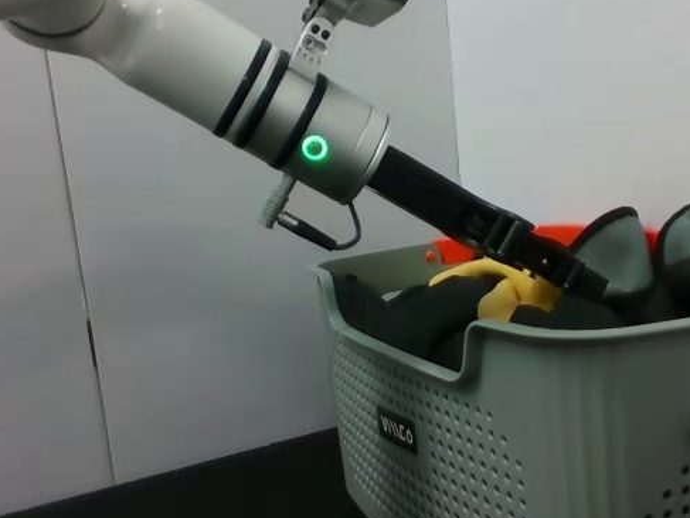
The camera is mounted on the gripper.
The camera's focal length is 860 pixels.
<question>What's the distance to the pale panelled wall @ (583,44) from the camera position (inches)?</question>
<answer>About 28 inches.</answer>
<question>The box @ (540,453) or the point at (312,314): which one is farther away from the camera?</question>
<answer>The point at (312,314).</answer>
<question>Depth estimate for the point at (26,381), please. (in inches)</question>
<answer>About 29 inches.</answer>
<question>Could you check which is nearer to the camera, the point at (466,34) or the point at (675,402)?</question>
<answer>The point at (675,402).</answer>
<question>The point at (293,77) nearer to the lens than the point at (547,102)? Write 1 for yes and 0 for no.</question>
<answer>1</answer>
